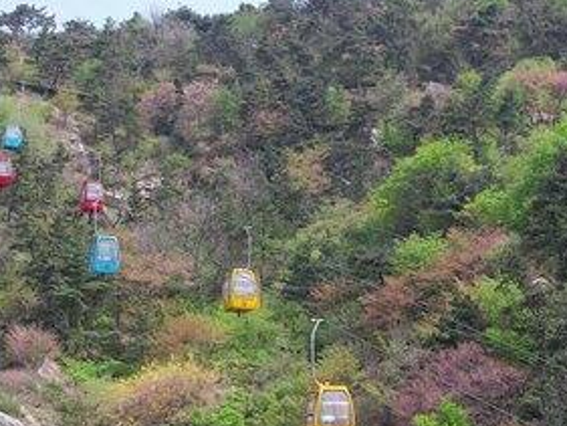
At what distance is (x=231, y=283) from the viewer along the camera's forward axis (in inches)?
1498

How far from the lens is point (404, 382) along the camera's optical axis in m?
35.8

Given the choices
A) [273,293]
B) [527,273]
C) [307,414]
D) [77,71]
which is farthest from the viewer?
[77,71]

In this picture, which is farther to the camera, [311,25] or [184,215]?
[311,25]

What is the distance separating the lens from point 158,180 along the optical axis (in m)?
59.1

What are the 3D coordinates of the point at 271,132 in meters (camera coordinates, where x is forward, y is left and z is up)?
(61.60, 0.54, 3.64)

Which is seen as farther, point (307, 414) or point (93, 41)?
point (93, 41)

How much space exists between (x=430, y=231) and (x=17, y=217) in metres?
15.6

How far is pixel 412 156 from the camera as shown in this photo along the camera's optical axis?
53.4m

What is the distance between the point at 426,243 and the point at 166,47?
128 ft

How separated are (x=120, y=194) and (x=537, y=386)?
99.3ft

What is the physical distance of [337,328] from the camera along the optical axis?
136 ft

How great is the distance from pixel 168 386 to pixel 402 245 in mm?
9872

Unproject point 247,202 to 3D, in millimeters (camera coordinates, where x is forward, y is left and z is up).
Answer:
(53934, 1441, 392)

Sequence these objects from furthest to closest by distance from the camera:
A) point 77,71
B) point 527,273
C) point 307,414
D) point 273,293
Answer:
point 77,71 > point 273,293 > point 527,273 > point 307,414

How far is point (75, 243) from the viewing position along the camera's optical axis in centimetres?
4578

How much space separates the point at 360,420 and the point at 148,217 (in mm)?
18825

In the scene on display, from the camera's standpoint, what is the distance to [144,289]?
1811 inches

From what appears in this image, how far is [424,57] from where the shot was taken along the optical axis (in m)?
72.9

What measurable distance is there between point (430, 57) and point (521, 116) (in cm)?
1770

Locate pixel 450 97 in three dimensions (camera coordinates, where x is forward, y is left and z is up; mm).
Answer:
(57974, -7150, 4896)

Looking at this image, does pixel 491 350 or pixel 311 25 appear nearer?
pixel 491 350

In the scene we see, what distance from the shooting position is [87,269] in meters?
45.1
